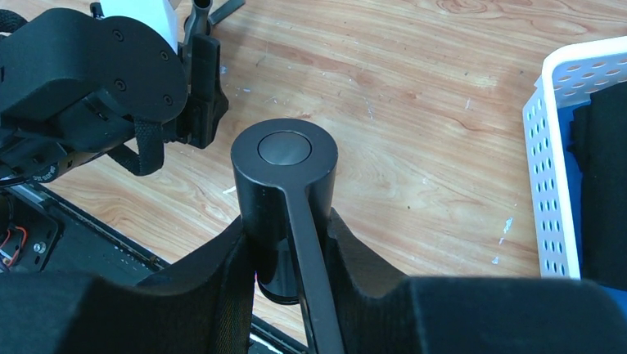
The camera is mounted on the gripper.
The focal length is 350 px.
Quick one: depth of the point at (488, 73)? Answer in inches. 12.7 inches.
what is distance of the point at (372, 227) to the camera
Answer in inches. 13.2 inches.
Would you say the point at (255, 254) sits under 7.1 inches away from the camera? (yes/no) Yes.
